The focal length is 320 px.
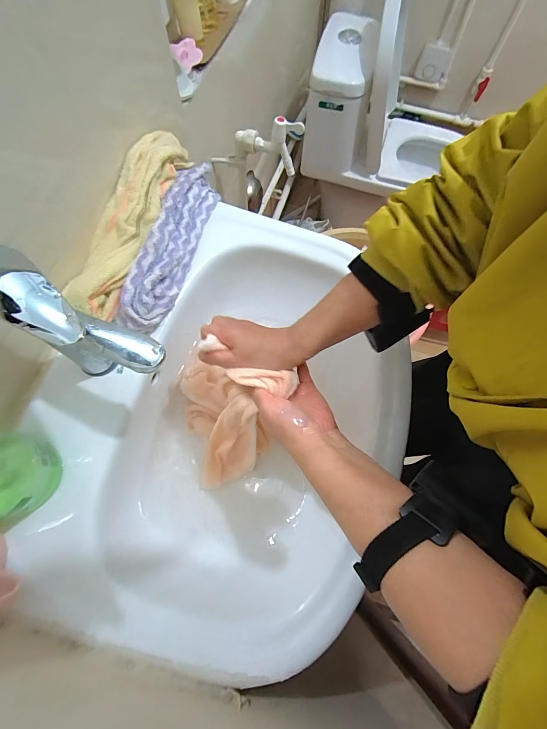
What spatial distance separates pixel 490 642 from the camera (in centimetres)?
18.1

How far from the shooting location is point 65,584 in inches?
13.42

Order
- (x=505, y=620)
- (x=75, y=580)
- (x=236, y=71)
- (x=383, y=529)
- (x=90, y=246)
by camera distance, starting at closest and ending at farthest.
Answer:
(x=505, y=620) → (x=383, y=529) → (x=75, y=580) → (x=90, y=246) → (x=236, y=71)

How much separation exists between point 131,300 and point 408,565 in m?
0.380

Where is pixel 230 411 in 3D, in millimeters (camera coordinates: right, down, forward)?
(-53, 57, 394)

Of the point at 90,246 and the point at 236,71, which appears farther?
the point at 236,71

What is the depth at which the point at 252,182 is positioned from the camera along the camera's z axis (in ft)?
3.095

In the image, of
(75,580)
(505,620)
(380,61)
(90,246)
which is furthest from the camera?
(380,61)

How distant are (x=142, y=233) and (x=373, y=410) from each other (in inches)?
15.67

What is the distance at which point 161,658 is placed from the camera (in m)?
0.320

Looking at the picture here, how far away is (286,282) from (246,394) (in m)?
0.238

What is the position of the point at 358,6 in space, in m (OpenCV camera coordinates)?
(0.298, -1.252, 1.134)

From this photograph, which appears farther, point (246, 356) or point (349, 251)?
point (349, 251)

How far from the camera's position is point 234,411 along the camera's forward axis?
0.387 meters

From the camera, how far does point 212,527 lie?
447 mm

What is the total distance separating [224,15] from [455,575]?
941mm

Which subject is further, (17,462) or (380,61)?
(380,61)

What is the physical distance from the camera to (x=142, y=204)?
421 mm

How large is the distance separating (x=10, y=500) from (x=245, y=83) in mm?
1322

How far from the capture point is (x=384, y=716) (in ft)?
1.204

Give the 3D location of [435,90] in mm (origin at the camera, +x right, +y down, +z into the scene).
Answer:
(656, -1113, 1313)

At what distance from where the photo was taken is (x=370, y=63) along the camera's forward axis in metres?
0.886

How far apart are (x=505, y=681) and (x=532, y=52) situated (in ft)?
5.977
